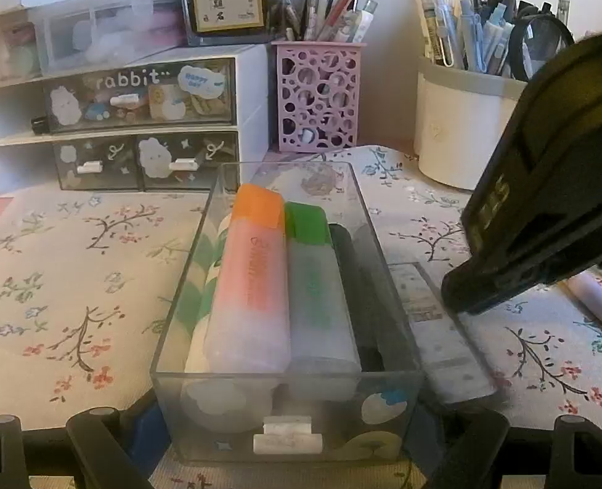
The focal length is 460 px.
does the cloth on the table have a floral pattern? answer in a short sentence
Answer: yes, it has flowers and little branches printed on it.
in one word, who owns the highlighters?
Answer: unknown
Could you tell me how far apart the tray at (292,422) and the little drawer at (136,97) really are in mm? Use a full sentence.
Answer: In the real scene, the tray at (292,422) and the little drawer at (136,97) are separated by 246 millimetres, point to point.
Can you tell how far the little drawer at (136,97) is from the camera in mm? Use a full sentence.
Answer: The little drawer at (136,97) lies at roughly 282 millimetres from the camera.
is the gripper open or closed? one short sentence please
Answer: the gripper is open.
